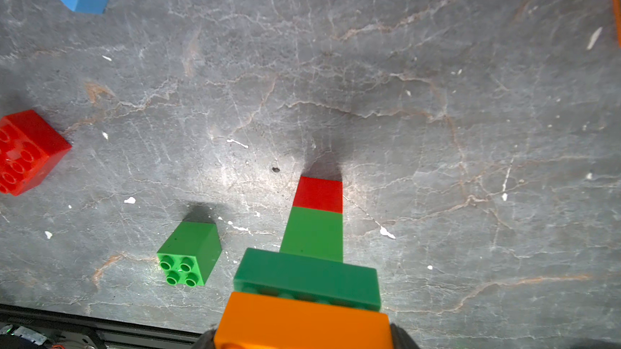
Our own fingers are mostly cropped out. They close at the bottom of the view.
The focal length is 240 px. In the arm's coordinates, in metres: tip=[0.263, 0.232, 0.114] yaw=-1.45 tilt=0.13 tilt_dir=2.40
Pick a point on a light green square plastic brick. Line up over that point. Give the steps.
Light green square plastic brick: at (313, 232)
Where the gripper would land: (306, 342)
Error right in the image ≈ -0.001 m
Error up in the image ≈ 0.010 m
Image right, in the arm's axes = (cos(yaw), sin(yaw)) = (cos(-1.45), sin(-1.45)) = (0.121, -0.993)
Image up, in the arm's axes = (-sin(yaw), cos(yaw)) = (0.993, 0.121)
Move = error right × image right + error up × image up = -0.001 × (0.121, -0.993) + 0.010 × (0.993, 0.121) = (0.010, 0.002) m
Goal = tip + move = (0.263, 0.232) + (0.010, 0.002) = (0.273, 0.234) m
Length of the move = √(0.010² + 0.002²) = 0.010 m
Lined up to begin with (within 0.02 m)? 0.010 < 0.02, so yes
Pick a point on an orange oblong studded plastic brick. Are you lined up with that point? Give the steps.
Orange oblong studded plastic brick: at (302, 336)
Where the gripper would land: (306, 342)
Error right in the image ≈ -0.001 m
Error up in the image ≈ 0.010 m
Image right, in the arm's axes = (cos(yaw), sin(yaw)) = (cos(-1.45), sin(-1.45)) = (0.121, -0.993)
Image up, in the arm's axes = (-sin(yaw), cos(yaw)) = (0.993, 0.121)
Move = error right × image right + error up × image up = -0.001 × (0.121, -0.993) + 0.010 × (0.993, 0.121) = (0.010, 0.002) m
Goal = tip + move = (0.263, 0.232) + (0.010, 0.002) = (0.273, 0.234) m
Length of the move = √(0.010² + 0.002²) = 0.010 m
Lined up (within 0.02 m)? 0.010 < 0.02, so yes
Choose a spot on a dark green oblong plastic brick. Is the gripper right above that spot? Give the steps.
Dark green oblong plastic brick: at (305, 278)
Where the gripper would land: (306, 342)
Error right in the image ≈ -0.003 m
Error up in the image ≈ 0.012 m
Image right, in the arm's axes = (cos(yaw), sin(yaw)) = (cos(-1.45), sin(-1.45)) = (0.121, -0.993)
Image up, in the arm's axes = (-sin(yaw), cos(yaw)) = (0.993, 0.121)
Move = error right × image right + error up × image up = -0.003 × (0.121, -0.993) + 0.012 × (0.993, 0.121) = (0.012, 0.004) m
Goal = tip + move = (0.263, 0.232) + (0.012, 0.004) = (0.275, 0.236) m
Length of the move = √(0.012² + 0.004²) = 0.013 m
Lined up (within 0.02 m)? 0.013 < 0.02, so yes
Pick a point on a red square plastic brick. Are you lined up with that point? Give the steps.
Red square plastic brick: at (319, 193)
Where the gripper would land: (306, 342)
Error right in the image ≈ 0.000 m
Error up in the image ≈ 0.013 m
Image right, in the arm's axes = (cos(yaw), sin(yaw)) = (cos(-1.45), sin(-1.45)) = (0.121, -0.993)
Image up, in the arm's axes = (-sin(yaw), cos(yaw)) = (0.993, 0.121)
Move = error right × image right + error up × image up = 0.000 × (0.121, -0.993) + 0.013 × (0.993, 0.121) = (0.013, 0.002) m
Goal = tip + move = (0.263, 0.232) + (0.013, 0.002) = (0.276, 0.234) m
Length of the move = √(0.013² + 0.002²) = 0.013 m
Lined up (within 0.02 m)? 0.013 < 0.02, so yes
